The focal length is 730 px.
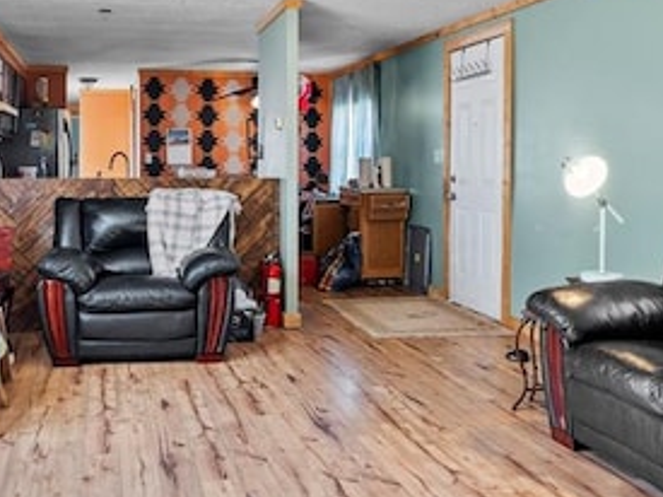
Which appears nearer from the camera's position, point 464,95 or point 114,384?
point 114,384

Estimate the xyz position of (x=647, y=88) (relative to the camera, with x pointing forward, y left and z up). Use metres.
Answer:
(4.23, -1.75, 0.92)

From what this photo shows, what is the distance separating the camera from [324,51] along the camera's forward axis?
25.4 feet

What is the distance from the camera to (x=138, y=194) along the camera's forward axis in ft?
18.3

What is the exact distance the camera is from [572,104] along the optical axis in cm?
488

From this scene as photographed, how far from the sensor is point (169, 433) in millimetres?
3319

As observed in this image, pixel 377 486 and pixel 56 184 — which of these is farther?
pixel 56 184

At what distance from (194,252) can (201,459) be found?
191cm

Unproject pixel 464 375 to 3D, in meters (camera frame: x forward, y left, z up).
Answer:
(4.44, -0.74, -0.71)

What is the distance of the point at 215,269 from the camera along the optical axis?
14.4ft

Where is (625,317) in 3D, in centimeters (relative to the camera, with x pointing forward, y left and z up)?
(318, -118, -26)

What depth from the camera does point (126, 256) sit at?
485cm

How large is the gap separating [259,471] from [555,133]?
10.6ft

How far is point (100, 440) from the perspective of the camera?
126 inches

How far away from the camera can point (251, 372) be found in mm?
4348

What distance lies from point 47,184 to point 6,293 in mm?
1112

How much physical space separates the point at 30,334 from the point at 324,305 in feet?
8.26

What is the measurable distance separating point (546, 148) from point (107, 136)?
322 inches

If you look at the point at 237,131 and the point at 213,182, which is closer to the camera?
the point at 213,182

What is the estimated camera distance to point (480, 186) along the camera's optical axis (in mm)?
6105

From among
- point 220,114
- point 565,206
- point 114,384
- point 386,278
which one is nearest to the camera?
point 114,384

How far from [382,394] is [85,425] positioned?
1550mm

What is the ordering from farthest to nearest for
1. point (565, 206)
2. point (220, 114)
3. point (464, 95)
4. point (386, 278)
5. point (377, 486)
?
1. point (220, 114)
2. point (386, 278)
3. point (464, 95)
4. point (565, 206)
5. point (377, 486)
